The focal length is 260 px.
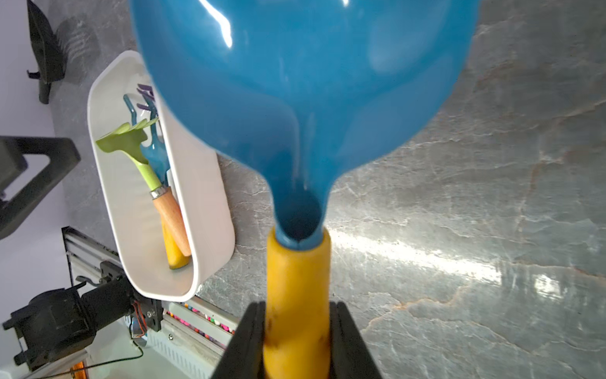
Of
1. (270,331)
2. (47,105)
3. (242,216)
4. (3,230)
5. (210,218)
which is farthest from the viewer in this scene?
(47,105)

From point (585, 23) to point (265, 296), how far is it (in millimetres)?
317

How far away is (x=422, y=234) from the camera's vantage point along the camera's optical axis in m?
0.20

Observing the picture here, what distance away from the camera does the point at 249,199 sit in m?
0.29

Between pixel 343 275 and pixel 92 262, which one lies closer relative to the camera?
pixel 343 275

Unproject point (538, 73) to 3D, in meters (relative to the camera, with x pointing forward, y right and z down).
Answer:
(0.153, 0.136, -0.063)

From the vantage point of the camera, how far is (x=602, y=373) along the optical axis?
6.63 inches

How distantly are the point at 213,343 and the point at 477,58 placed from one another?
423 millimetres

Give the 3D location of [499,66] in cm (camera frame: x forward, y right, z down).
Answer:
(16.0, 12.0, -7.0)

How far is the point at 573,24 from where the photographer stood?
0.14 metres

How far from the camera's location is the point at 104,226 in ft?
1.63

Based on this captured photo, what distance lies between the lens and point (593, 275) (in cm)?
16.1

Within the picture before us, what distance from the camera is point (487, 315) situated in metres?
0.19

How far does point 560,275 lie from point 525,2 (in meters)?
0.15

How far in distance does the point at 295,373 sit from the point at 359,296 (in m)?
0.18

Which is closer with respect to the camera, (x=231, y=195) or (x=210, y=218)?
(x=210, y=218)

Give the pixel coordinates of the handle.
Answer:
(297, 307)

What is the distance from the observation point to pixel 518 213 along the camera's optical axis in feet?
0.56
